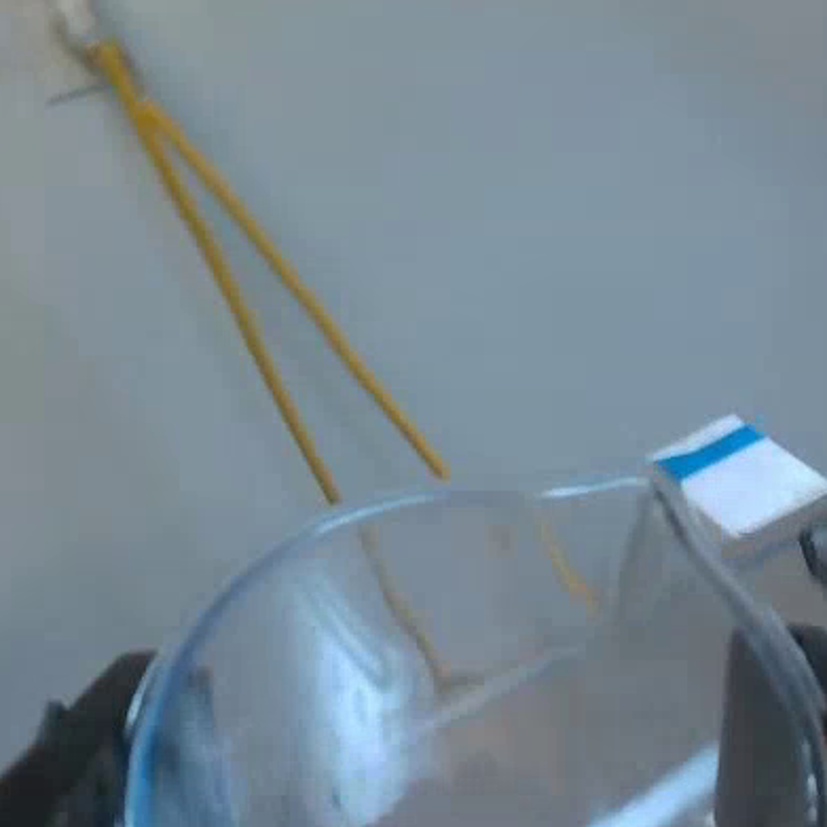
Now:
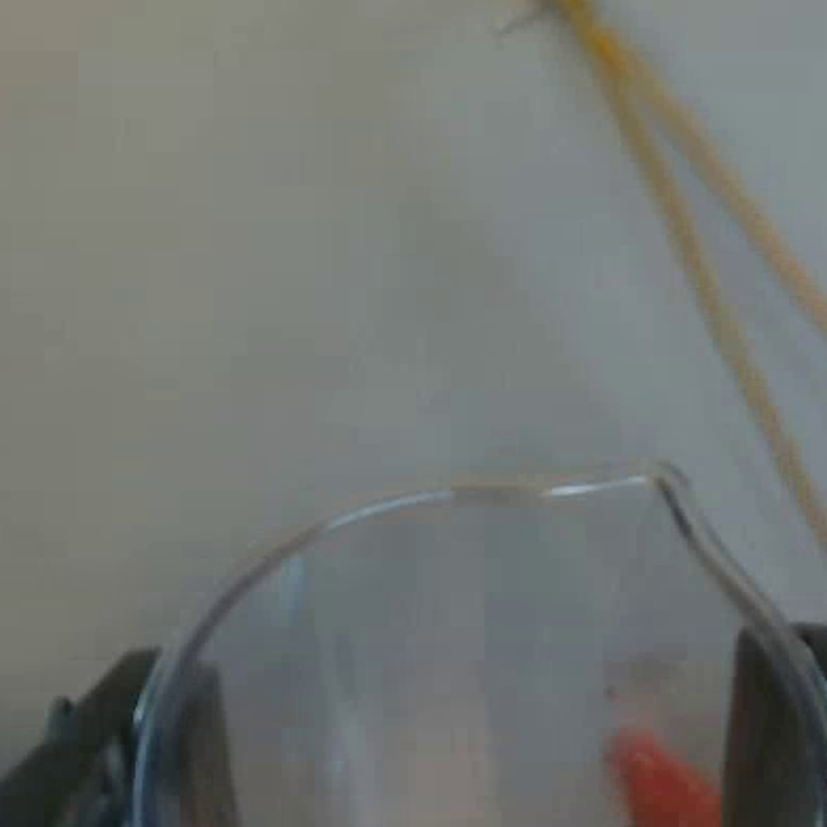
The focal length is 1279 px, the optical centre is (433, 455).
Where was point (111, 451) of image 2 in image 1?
out of view
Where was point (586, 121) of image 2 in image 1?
[149, 200]
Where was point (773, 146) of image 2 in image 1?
[347, 233]
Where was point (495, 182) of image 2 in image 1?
[51, 261]
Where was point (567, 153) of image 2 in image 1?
[130, 232]
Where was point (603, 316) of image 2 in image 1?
[181, 403]
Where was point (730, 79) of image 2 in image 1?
[299, 164]
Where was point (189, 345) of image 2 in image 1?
out of view
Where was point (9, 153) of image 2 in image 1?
out of view
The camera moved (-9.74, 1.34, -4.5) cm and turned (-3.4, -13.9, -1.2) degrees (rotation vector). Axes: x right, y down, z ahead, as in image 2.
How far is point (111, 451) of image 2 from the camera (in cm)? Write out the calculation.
Match in image 1: out of view, so can't triangulate
Depth ~ 114.4 cm
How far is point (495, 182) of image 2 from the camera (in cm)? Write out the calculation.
Match in image 1: (51, 261)
Lens distortion: small
With the camera's turn undone = (51, 261) rotated by (3.4, 13.9, 1.2) degrees = (375, 187)
Disparity in x = 375 - 495 = -120 px
Pixels from centre = 375 - 433 = -58 px
Depth = (focal length * move right - pixels from centre * move ahead) / disparity = (1279 * (-9.74) - (-58) * (-4.5)) / (-120) = (-12457.46 - 261) / (-120) = -12718.46 / (-120) = 106.0 cm
